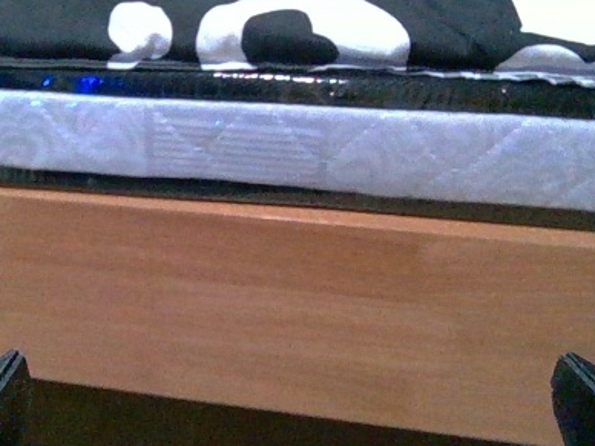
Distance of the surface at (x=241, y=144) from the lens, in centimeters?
35.4

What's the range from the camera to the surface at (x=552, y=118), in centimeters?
33.6

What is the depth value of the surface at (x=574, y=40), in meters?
0.339

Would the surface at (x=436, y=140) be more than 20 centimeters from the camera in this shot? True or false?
True

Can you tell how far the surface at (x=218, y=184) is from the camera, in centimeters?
36.6

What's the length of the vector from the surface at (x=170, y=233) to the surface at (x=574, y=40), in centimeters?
24.3

